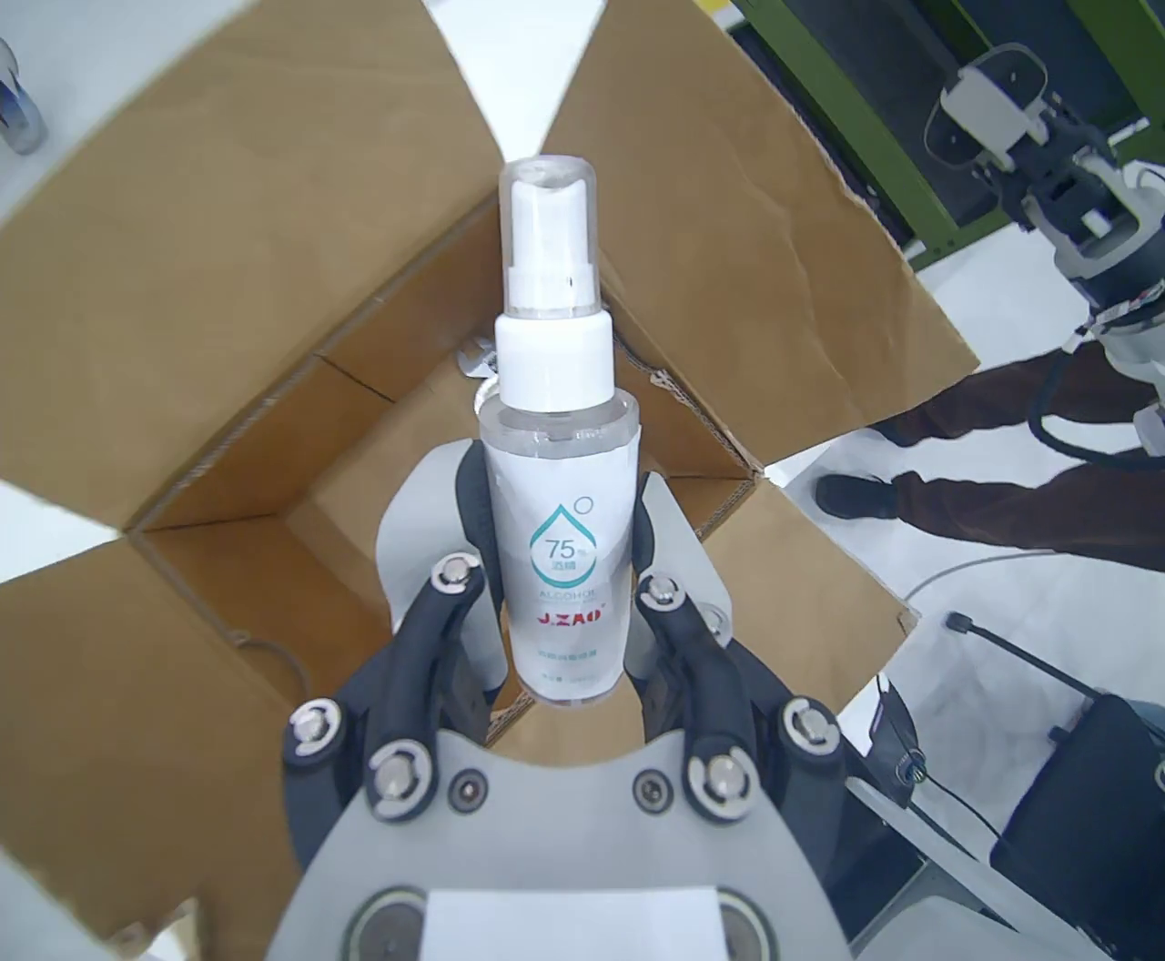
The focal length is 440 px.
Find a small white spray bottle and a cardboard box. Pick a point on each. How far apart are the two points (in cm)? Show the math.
Small white spray bottle: at (560, 435), depth ≈ 10.0 cm
Cardboard box: at (164, 335), depth ≈ 21.0 cm
Offset across the image ≈ 21.4 cm
Depth offset = 21.0 - 10.0 = 11.0 cm
Straight-line distance = sqrt(offset across the image^2 + depth offset^2) = sqrt(21.4^2 + 11.0^2) = 24.1 cm
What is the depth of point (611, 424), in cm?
10.4
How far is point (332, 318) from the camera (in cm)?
25.5
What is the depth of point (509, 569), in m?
0.12
